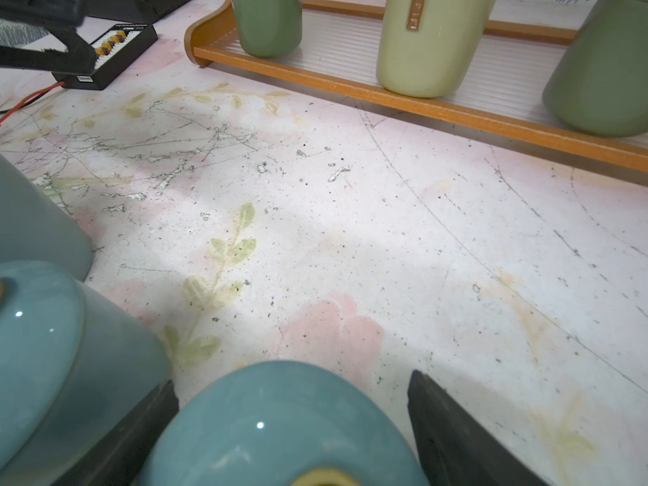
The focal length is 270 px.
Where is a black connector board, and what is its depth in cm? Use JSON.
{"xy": [126, 46], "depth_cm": 37.1}
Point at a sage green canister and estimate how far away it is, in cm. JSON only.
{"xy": [269, 21], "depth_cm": 27.9}
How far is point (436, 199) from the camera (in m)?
0.205
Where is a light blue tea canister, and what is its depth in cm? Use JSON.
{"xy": [20, 387], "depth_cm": 7.7}
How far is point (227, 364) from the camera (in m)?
0.155
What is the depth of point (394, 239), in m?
0.190
